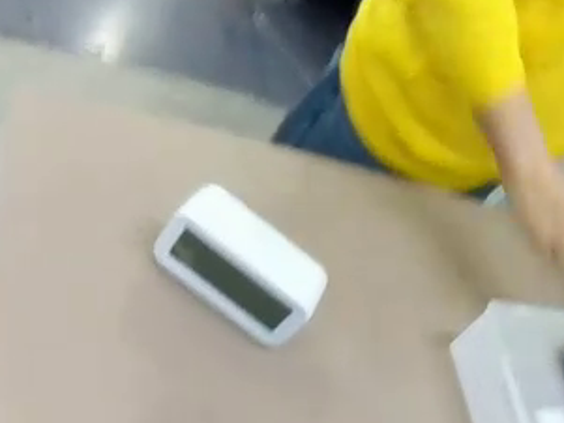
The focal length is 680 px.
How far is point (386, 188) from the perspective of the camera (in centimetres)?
78.9

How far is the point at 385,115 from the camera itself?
0.865 m

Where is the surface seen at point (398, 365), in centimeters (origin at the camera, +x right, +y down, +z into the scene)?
(11.1, 14.8, 63.3)

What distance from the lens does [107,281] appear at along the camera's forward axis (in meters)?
0.537

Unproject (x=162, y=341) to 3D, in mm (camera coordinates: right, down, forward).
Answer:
(-96, 102, 528)

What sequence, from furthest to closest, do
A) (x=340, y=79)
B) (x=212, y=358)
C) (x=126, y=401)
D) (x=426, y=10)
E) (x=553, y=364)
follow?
(x=340, y=79) > (x=553, y=364) > (x=426, y=10) > (x=212, y=358) > (x=126, y=401)

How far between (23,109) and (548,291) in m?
0.664

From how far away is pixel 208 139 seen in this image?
2.273 feet

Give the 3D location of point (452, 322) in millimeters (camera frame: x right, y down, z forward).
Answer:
(183, 119, 708)

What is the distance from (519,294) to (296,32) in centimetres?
189.4

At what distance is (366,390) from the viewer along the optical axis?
59.7 centimetres

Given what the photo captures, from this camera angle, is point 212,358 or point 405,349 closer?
point 212,358

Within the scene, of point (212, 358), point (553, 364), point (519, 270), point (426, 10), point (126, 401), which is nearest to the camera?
point (126, 401)

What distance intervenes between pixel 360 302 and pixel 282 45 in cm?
188.0

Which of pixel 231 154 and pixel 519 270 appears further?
pixel 519 270

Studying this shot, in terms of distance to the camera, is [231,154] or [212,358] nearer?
[212,358]

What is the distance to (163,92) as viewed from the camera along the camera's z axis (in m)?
1.951

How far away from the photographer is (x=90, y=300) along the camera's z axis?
1.704 feet

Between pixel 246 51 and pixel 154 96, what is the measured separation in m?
0.478

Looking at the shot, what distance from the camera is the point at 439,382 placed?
2.123 feet

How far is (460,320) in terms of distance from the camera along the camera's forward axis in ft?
2.355

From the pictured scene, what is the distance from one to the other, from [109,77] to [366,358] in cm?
147.1

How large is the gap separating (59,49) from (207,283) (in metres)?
1.494
